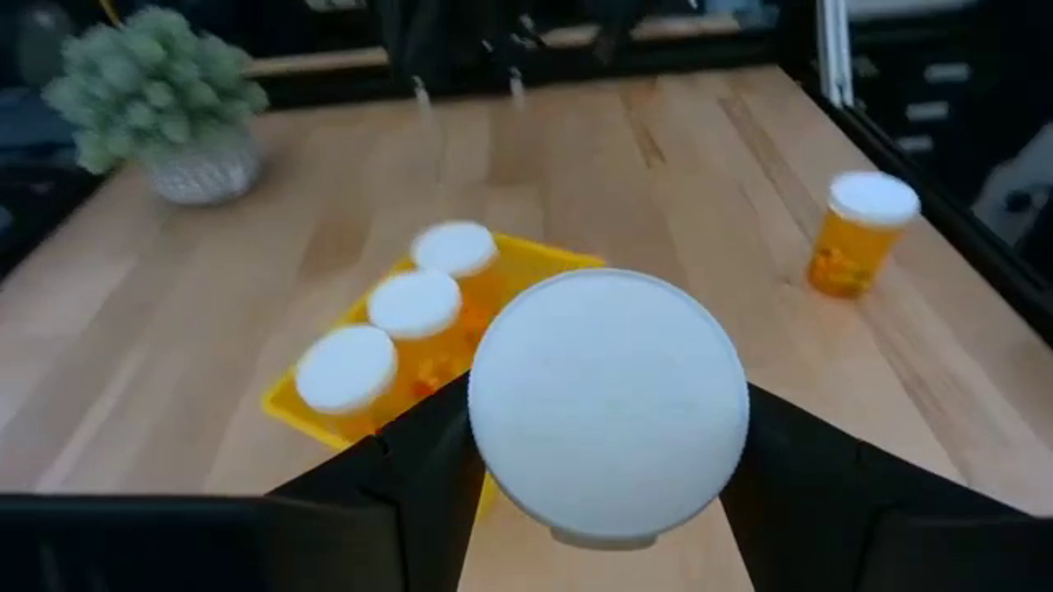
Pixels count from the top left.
the depth at the cap at (x=607, y=403)?
8.1 cm
What gripper opening do I need for the cap at (x=607, y=403)?
4.3 cm
